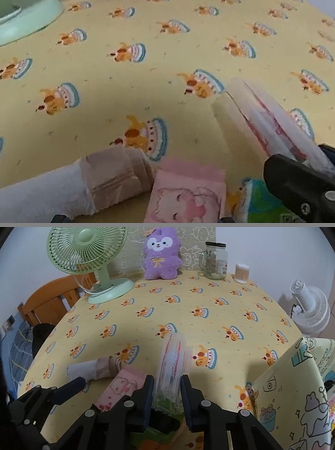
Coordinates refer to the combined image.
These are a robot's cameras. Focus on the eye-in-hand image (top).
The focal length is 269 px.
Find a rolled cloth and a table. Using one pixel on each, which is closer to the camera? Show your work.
Rolled cloth: pixel (59, 199), depth ≈ 13.0 cm
Table: pixel (93, 89), depth ≈ 21.2 cm
Depths: 13.0 < 21.2
Closer to the camera: rolled cloth
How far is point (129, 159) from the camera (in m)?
0.139
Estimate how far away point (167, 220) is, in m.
0.127
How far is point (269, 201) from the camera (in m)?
0.130
